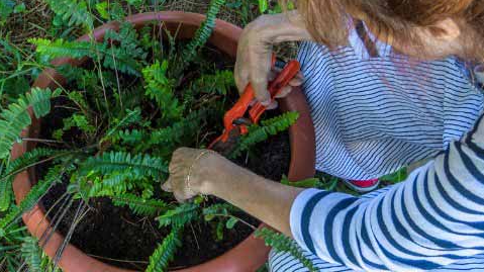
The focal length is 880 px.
Query: Which lies at the greater depth: the point at <438, 197> or the point at <277, 24>?
Result: The point at <277, 24>
Query: distance from the point at <163, 25> to the point at <277, 24>?
Result: 0.22 metres
Query: The pruning shears is less than 2 metres from camera, true? Reply YES or NO.
Result: YES
Query: How far is the point at <163, 25> from where the picture was taken?
Result: 1.37 metres
Query: Find the distance between the pruning shears @ <255, 110> and the point at <109, 95>.
Result: 0.25 metres
Query: Please verify whether the lens is less than 0.9 metres from the point at <109, 95>. Reply YES or NO.
Result: NO
